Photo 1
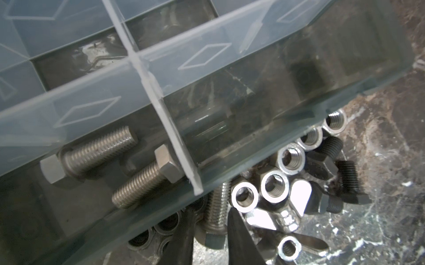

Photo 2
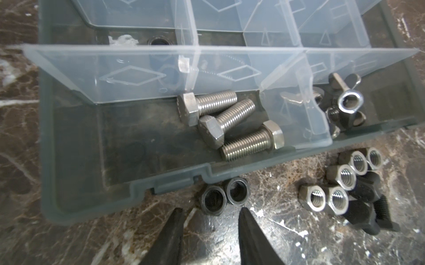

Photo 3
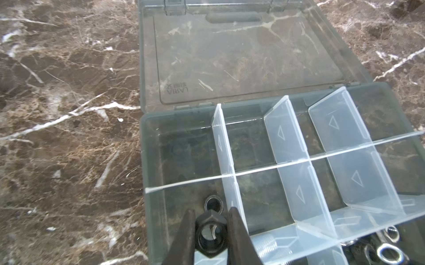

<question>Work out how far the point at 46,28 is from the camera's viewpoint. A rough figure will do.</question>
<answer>21 cm</answer>
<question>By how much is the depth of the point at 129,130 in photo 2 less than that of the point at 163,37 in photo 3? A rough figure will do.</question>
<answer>11 cm</answer>
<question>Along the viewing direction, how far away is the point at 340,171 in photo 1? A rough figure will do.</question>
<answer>13 cm</answer>
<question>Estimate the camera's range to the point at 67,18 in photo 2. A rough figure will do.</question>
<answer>9 cm</answer>
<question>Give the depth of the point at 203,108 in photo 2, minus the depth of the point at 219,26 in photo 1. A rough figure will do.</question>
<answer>5 cm</answer>
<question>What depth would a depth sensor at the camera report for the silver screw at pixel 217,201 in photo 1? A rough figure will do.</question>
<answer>11 cm</answer>
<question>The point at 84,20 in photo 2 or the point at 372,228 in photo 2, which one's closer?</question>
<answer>the point at 84,20 in photo 2</answer>
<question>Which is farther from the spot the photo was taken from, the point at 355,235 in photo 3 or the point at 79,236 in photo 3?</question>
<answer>the point at 79,236 in photo 3</answer>
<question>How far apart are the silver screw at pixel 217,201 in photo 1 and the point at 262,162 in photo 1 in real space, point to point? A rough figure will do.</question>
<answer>5 cm</answer>
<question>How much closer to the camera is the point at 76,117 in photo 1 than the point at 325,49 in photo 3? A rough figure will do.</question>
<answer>18 cm</answer>
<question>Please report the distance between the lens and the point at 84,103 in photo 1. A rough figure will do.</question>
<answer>7 cm</answer>
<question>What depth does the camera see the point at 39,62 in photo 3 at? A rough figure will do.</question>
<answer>20 cm</answer>
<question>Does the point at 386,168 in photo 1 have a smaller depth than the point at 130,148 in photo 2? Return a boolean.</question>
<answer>false</answer>
